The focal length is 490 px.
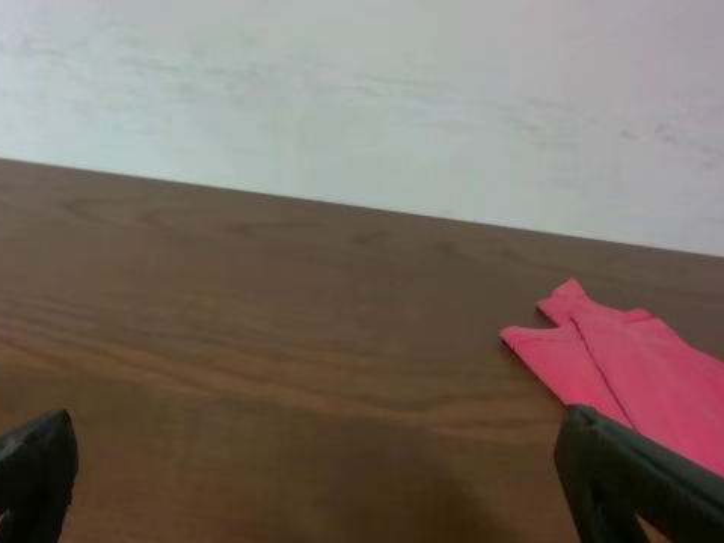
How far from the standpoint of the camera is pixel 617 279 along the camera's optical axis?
1.792ft

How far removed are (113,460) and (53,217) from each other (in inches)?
12.98

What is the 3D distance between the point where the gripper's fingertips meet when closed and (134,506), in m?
0.20

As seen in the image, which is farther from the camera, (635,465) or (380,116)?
(380,116)

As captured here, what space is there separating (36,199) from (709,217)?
0.78 metres

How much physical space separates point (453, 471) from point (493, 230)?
1.222ft

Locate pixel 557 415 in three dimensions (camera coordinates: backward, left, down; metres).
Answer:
(-0.353, -0.134, 0.100)

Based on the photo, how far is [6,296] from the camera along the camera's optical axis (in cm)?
36.3

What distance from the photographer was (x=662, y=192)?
60.6cm

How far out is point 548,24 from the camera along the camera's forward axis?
52.5 cm

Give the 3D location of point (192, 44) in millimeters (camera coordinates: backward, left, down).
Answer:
(-539, 194, -260)

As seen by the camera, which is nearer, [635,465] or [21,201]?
[635,465]

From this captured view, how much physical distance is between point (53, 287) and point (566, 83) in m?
0.55

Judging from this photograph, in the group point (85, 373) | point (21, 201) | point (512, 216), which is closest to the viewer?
point (85, 373)

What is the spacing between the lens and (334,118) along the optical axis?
57.5 centimetres

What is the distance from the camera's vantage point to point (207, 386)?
0.32 metres

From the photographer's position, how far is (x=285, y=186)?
0.62 meters

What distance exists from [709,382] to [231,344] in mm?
358

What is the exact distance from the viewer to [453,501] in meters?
0.28

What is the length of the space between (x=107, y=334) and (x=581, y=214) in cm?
54.4

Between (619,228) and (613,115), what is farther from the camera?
(619,228)

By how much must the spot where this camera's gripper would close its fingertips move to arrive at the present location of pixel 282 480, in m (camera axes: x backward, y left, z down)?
(-0.177, 0.035, 0.083)

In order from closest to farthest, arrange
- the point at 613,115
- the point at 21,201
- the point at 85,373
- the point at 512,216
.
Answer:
the point at 85,373, the point at 21,201, the point at 613,115, the point at 512,216

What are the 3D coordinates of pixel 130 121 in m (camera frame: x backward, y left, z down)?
(-0.583, 0.290, -0.188)

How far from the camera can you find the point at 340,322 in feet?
1.33

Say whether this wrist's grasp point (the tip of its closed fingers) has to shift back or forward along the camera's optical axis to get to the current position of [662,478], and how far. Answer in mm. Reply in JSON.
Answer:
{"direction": "back", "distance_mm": 22}

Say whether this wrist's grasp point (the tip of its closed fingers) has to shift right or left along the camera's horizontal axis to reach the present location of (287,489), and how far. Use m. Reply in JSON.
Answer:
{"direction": "left", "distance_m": 0.032}
